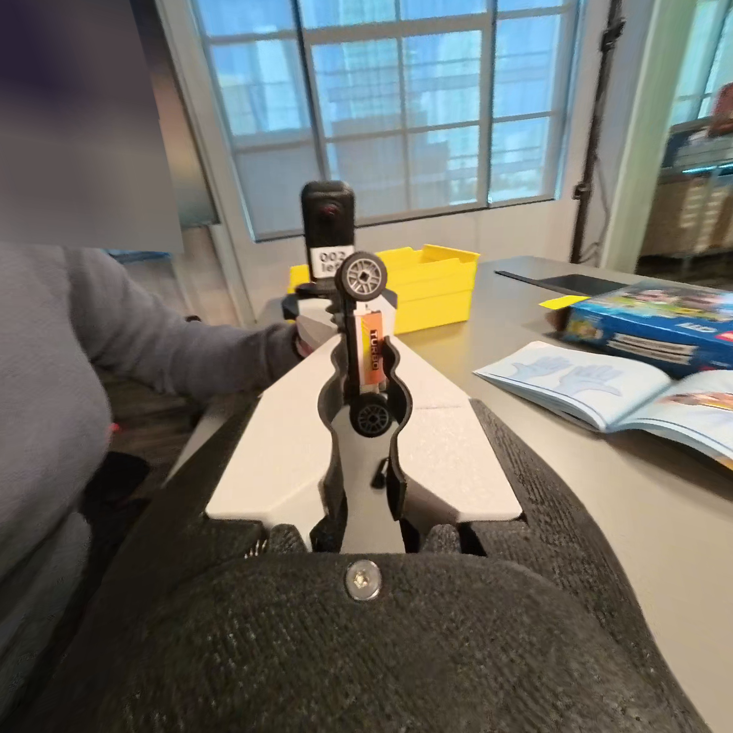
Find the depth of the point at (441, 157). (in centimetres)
280.1 centimetres
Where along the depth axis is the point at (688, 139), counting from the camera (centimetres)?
259.7 centimetres
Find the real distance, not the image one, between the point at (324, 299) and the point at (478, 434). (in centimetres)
19.8 centimetres
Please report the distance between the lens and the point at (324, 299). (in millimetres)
254 millimetres
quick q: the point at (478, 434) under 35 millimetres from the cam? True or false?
false
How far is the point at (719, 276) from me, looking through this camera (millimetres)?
2594 millimetres
